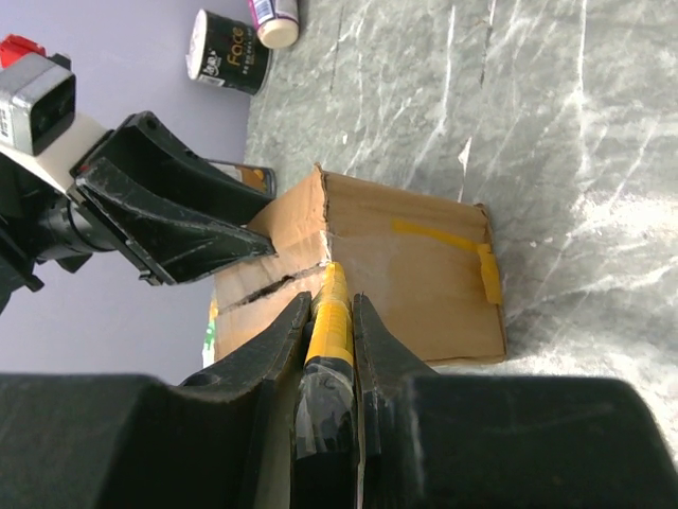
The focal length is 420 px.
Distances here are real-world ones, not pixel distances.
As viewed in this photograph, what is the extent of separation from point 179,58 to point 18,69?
20.62 inches

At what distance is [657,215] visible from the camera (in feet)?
0.699

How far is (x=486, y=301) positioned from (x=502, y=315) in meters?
0.019

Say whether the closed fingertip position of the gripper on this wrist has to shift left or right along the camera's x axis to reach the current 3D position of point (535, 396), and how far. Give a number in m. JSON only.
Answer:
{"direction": "right", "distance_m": 0.020}

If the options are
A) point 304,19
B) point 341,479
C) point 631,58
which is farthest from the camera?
point 304,19

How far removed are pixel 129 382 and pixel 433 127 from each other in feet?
1.139

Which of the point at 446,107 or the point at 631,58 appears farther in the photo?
the point at 446,107

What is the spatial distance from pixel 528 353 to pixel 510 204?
0.101 metres

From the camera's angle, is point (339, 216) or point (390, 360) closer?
point (390, 360)

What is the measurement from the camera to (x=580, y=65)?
24.9 cm

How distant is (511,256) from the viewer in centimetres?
28.4

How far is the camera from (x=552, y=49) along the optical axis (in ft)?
0.865

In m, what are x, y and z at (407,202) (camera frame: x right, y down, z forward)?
(0.039, -0.032, 0.269)

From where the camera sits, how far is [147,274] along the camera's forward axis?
298 mm

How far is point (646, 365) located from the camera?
0.705 ft

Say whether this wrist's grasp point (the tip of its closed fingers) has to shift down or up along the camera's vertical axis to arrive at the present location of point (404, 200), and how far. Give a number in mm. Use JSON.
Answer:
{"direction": "up", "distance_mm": 51}

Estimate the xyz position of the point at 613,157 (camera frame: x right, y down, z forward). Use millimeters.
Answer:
(150, -53, 232)

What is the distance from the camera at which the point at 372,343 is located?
0.319 ft

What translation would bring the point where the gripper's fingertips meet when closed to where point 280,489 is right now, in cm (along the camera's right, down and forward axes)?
(-0.8, 2.9, -6.6)

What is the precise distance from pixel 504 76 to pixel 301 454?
29.5cm

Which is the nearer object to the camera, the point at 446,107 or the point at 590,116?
the point at 590,116

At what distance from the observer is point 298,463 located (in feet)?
0.255

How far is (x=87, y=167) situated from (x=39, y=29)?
0.502m

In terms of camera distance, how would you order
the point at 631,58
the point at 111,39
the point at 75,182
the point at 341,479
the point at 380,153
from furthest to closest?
the point at 111,39 → the point at 380,153 → the point at 75,182 → the point at 631,58 → the point at 341,479

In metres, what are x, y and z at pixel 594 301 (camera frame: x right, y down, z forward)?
(0.142, 0.028, 0.237)

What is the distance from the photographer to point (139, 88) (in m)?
0.661

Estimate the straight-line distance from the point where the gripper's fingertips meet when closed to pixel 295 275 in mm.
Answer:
108
